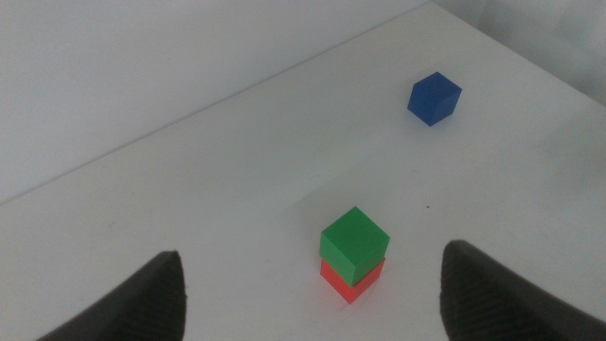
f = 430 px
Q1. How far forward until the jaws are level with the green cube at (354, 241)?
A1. 25.1 centimeters

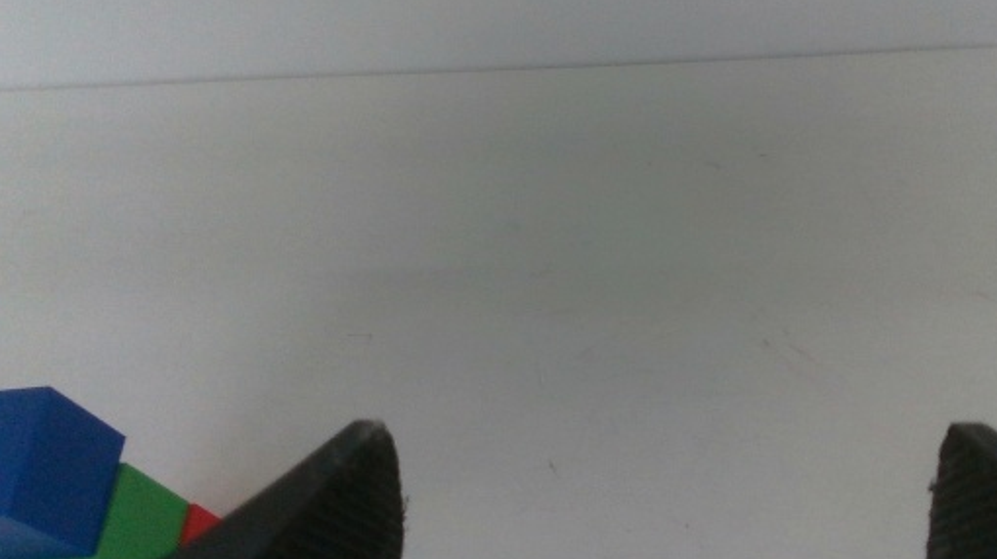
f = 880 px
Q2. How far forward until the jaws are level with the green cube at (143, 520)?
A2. 20.2 centimeters

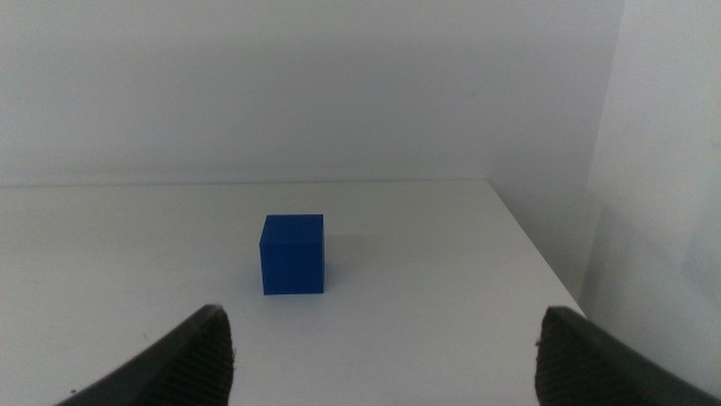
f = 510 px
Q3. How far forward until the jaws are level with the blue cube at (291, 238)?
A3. 27.3 centimeters

